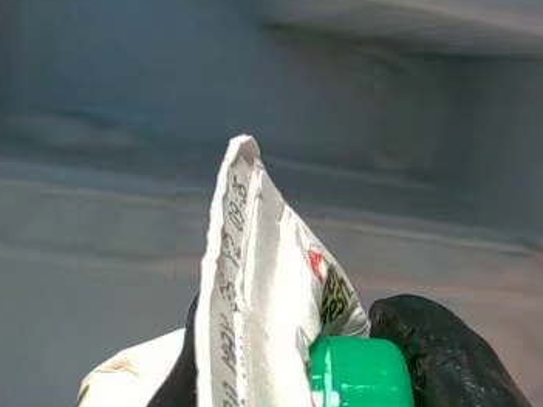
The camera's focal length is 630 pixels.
For the point at (303,336) and the point at (54,177), whose distance to the camera is larger?
Answer:
the point at (54,177)
I'd like the distance from the camera to the point at (249,229). [m]
Answer:
about 0.083 m
please estimate depth for the point at (407,361)
[m]
Answer:
about 0.074 m
